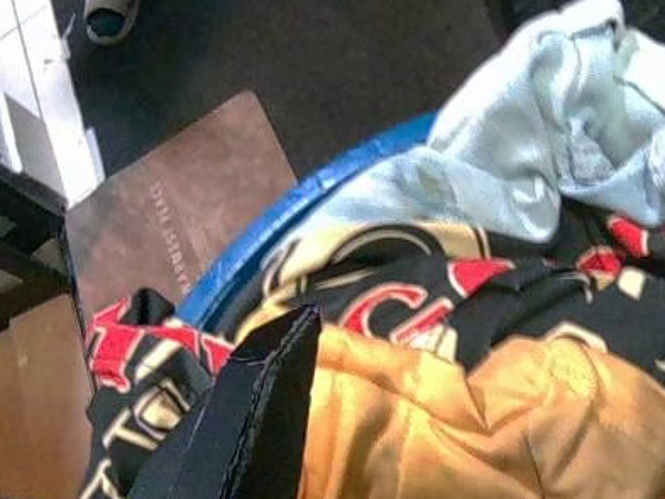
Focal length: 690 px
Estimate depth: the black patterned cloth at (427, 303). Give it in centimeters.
21.3 cm.
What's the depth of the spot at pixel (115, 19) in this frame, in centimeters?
About 125.6 cm.
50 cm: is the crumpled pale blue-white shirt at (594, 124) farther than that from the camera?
No.
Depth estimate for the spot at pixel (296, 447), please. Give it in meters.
It's roughly 0.100 m from the lens.
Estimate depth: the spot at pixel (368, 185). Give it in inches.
Approximately 10.0 in.
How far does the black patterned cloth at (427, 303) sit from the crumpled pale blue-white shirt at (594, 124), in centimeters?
roughly 9.5 cm
